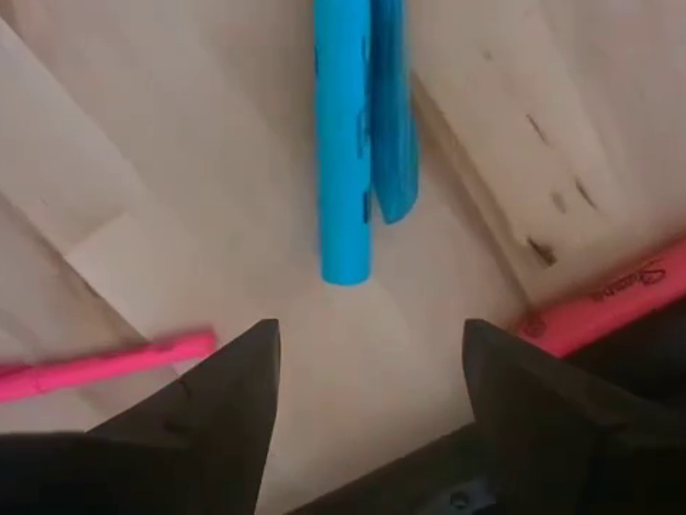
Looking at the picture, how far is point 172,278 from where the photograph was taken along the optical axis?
0.586ft

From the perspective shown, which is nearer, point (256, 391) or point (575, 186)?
point (256, 391)

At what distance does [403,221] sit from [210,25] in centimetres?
9.1

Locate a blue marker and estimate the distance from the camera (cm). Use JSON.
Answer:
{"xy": [356, 129], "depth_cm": 14.2}

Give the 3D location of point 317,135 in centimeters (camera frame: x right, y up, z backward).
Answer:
(-0.8, 3.8, -14.5)

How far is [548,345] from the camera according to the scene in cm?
17.7

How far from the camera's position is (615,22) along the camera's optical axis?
14.7cm

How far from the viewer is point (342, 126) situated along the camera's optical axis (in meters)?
0.141

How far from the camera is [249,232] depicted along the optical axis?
172mm

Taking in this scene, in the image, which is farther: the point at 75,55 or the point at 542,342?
the point at 542,342

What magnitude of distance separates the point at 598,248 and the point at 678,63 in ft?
0.217

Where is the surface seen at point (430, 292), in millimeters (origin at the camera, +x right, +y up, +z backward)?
(35, -14, -185)

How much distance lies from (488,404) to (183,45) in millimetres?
136

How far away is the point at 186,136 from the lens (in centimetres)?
15.7

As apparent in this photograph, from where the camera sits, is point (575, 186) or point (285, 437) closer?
point (575, 186)

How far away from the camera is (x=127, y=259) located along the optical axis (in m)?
0.175

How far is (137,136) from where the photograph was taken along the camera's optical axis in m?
0.156

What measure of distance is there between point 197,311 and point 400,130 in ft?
0.344
